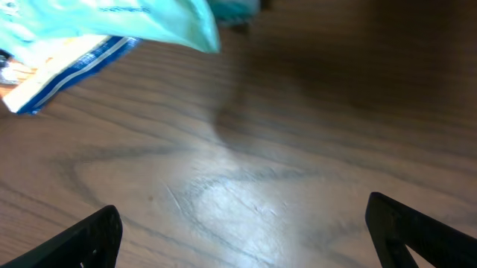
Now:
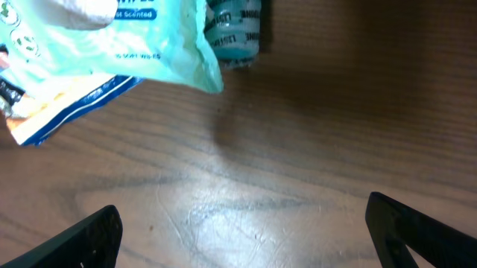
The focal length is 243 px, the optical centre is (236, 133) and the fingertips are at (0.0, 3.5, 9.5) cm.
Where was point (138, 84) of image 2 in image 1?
[132, 48]
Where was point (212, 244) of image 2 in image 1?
[211, 215]
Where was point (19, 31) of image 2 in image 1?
out of view
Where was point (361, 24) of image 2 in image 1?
out of view
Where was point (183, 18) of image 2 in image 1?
out of view
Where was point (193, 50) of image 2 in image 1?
[186, 3]
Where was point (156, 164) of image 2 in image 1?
[154, 134]
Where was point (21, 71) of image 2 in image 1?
[5, 32]
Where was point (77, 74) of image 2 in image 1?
[65, 35]
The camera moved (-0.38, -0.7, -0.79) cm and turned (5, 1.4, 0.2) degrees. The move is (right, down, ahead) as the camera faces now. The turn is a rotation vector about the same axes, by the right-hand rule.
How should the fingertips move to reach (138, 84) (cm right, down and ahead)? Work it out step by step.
Match in image 1: (132, 48)
Lens distortion: small, but the parallax is too slight for a reliable depth
Estimated depth ≈ 16.7 cm
Right of the camera = (x − centre x) × depth ÷ focal length = (138 − 236) × 16.7 ÷ 243 = -6.7 cm
Down from the camera = (y − centre y) × depth ÷ focal length = (84 − 133) × 16.7 ÷ 243 = -3.4 cm
Offset = (right, down, depth) − fingertips = (-6.7, -3.4, 16.7) − (0.0, 3.5, 9.5) = (-6.7, -6.9, 7.2) cm
Is that point where the fingertips would close? no
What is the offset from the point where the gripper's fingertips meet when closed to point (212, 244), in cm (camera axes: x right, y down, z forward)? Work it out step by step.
Match in image 1: (211, 215)
Lens distortion: small
With the camera's turn undone = (211, 215) rotated by (-5, -1.4, -0.2) degrees = (204, 240)
Shift in x = 204 − 212 = -8 px, too small to triangulate
Estimated depth ≈ 17.1 cm
Right of the camera = (x − centre x) × depth ÷ focal length = (212 − 236) × 17.1 ÷ 243 = -1.7 cm
Down from the camera = (y − centre y) × depth ÷ focal length = (244 − 133) × 17.1 ÷ 243 = 7.8 cm
Offset = (right, down, depth) − fingertips = (-1.7, 7.8, 17.1) − (0.0, 3.5, 9.5) = (-1.7, 4.3, 7.6) cm
Is that point where the fingertips would close? no
